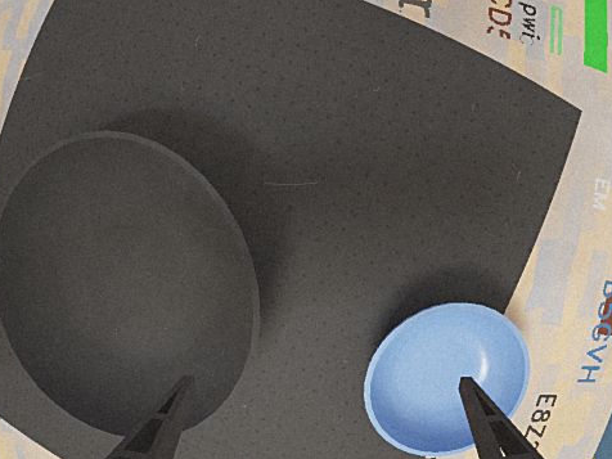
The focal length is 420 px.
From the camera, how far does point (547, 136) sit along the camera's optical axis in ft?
0.676

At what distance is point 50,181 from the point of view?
196 millimetres

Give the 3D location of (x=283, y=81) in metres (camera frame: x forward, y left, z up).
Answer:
(0.213, 0.013, 0.079)

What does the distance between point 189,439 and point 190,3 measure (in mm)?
266

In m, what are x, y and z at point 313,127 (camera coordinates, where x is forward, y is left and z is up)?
(0.214, -0.003, 0.053)

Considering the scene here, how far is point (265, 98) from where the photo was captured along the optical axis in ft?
0.703

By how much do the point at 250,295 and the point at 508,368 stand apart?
14.8 cm

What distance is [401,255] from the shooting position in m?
0.218

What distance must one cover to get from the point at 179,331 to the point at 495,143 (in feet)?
0.676

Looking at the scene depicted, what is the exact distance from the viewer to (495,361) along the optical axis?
0.212 meters

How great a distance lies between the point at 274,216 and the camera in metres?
0.220

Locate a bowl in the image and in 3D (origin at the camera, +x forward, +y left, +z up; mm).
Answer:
(432, 373), at (219, -71, -82)

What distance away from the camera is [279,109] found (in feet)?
0.704

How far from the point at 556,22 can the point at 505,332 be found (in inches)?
7.42

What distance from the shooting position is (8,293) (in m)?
0.198
